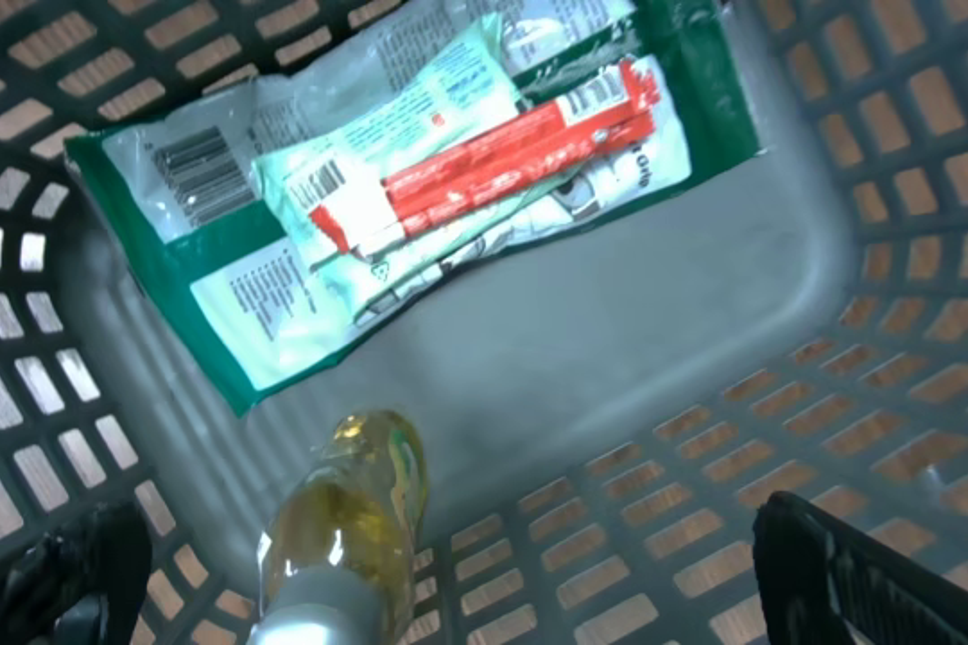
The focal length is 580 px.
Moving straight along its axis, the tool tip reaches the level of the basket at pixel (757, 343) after 7.1 in.
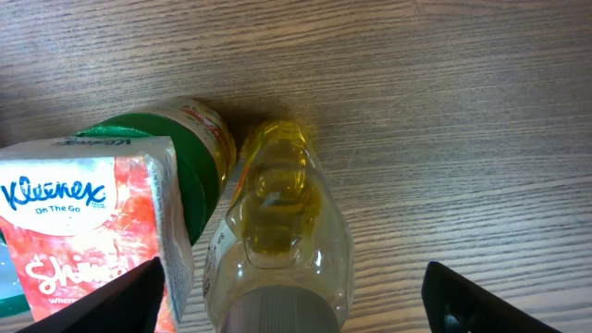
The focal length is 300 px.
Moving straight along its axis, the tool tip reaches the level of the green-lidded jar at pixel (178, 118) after 2.5 in.
